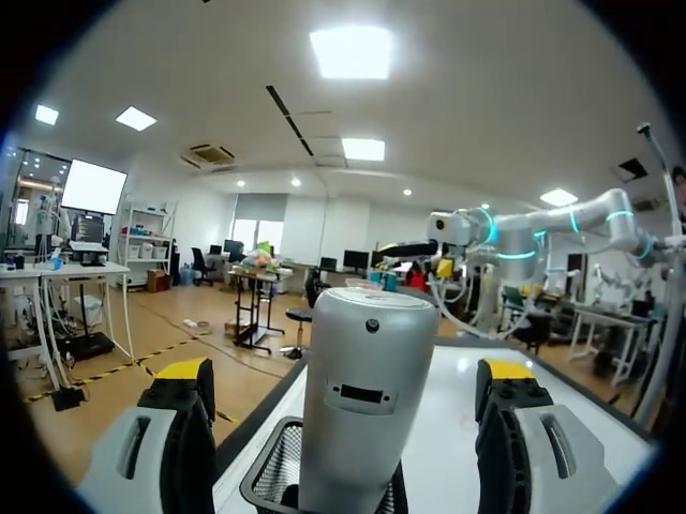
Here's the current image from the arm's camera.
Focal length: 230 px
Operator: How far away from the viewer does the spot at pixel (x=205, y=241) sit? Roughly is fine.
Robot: 4.6 m.
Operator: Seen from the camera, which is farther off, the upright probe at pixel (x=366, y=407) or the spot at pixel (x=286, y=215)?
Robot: The spot at pixel (x=286, y=215).
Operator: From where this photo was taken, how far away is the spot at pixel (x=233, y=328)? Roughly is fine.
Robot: 2.2 m.
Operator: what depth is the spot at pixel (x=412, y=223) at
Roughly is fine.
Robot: 4.7 m.
